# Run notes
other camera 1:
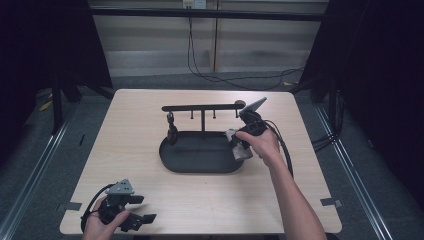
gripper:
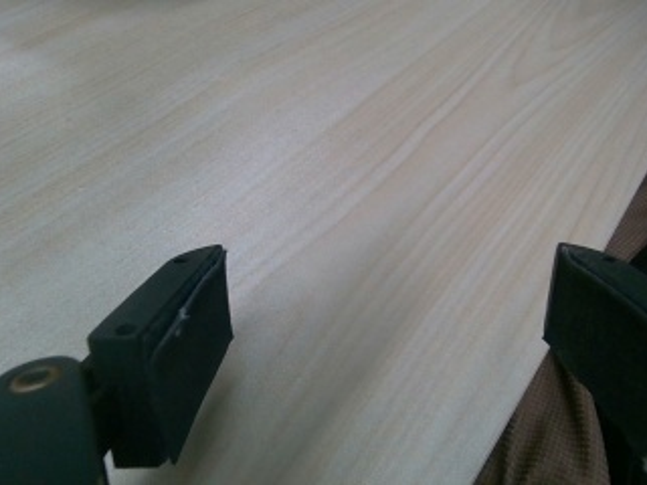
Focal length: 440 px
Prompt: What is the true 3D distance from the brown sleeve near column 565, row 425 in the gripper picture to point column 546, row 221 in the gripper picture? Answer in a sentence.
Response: The distance from the brown sleeve near column 565, row 425 in the gripper picture to point column 546, row 221 in the gripper picture is 10.1 cm.

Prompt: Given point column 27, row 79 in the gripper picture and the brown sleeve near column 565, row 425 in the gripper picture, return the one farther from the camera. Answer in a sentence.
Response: Between point column 27, row 79 in the gripper picture and the brown sleeve near column 565, row 425 in the gripper picture, the more distant from the lens is the brown sleeve near column 565, row 425 in the gripper picture.

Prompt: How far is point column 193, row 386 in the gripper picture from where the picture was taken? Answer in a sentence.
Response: The distance from the camera to point column 193, row 386 in the gripper picture is 7.9 cm.

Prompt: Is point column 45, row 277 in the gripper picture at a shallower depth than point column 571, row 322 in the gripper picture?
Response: No

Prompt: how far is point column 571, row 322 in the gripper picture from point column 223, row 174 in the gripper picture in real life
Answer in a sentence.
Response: The distance of point column 223, row 174 in the gripper picture from point column 571, row 322 in the gripper picture is about 10.6 cm.

